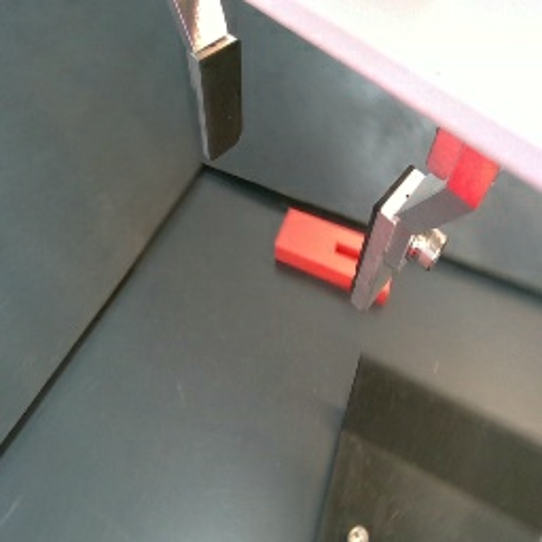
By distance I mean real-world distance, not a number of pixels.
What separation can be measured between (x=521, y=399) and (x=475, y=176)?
0.22 metres

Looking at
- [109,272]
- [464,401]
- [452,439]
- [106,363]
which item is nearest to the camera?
[452,439]

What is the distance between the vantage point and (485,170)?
8.2 cm

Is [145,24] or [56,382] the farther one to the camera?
[145,24]

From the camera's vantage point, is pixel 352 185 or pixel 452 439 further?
pixel 352 185

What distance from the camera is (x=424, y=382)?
0.24 metres

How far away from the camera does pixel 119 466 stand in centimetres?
22.1

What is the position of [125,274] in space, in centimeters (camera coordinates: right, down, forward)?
(-12.3, 0.1, 29.4)

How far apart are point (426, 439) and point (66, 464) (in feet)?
0.78

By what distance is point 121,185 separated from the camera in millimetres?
298

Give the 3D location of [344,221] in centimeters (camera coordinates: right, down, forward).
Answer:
(7.7, -3.8, 32.1)

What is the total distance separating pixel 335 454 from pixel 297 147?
0.21 metres

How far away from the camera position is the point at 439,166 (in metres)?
0.10

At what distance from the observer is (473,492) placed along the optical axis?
0.20m

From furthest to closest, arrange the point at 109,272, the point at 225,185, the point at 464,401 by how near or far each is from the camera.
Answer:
1. the point at 225,185
2. the point at 109,272
3. the point at 464,401

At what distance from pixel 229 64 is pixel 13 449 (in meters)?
0.24

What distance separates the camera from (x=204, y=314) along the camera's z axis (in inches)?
10.99

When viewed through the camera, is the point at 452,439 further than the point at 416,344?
No

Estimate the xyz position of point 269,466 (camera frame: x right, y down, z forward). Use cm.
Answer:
(0.3, 9.7, 22.0)

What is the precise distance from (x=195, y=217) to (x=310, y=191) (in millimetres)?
116

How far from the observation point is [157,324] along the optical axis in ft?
0.90

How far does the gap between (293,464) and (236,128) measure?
0.536ft

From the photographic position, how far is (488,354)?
0.836 ft
